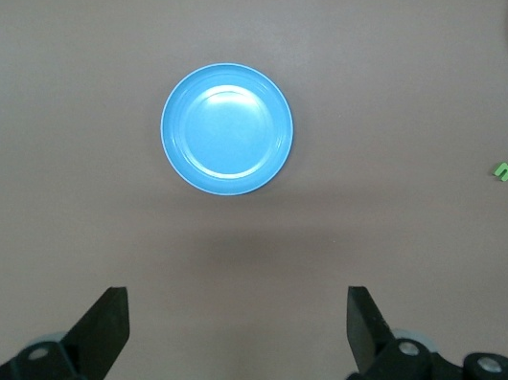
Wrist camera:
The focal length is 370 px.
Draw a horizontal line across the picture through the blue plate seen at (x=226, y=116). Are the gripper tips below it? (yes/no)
Yes.
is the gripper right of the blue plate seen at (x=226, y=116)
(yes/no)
yes
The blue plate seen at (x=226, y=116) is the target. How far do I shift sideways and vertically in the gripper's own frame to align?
It's 4.5 cm to the left and 8.5 cm up in the gripper's frame.
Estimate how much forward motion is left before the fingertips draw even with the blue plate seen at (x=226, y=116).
Around 41.1 cm to go.
